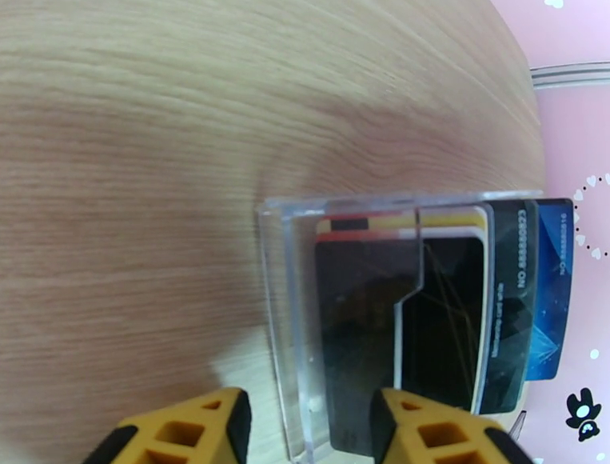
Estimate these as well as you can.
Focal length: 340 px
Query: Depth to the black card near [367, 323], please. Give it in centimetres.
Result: 9.5
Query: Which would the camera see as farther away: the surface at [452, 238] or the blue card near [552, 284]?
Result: blue card near [552, 284]
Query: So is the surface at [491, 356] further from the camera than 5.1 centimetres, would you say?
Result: yes
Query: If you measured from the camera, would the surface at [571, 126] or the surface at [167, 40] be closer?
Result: surface at [167, 40]
